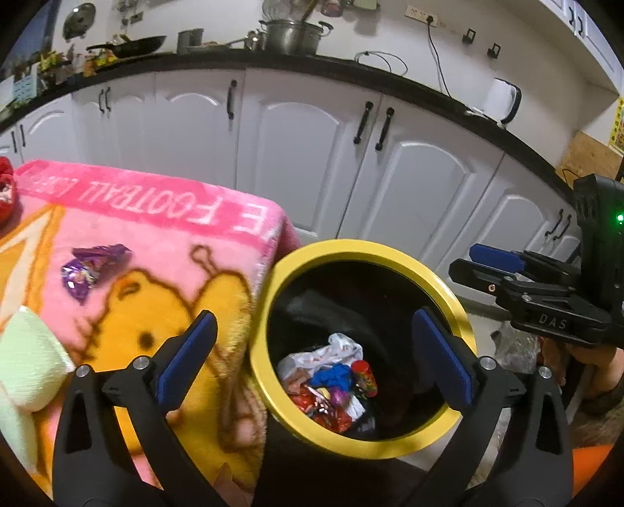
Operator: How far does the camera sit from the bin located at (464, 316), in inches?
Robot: roughly 10.2 in
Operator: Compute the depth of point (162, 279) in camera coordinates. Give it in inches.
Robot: roughly 6.7 in
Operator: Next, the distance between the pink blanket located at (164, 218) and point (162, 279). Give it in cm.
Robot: roughly 8.4 cm
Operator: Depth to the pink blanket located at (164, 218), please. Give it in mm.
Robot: roughly 221 mm
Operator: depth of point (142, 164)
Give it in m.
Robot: roughly 0.834 m
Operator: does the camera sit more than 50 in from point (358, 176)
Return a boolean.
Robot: false
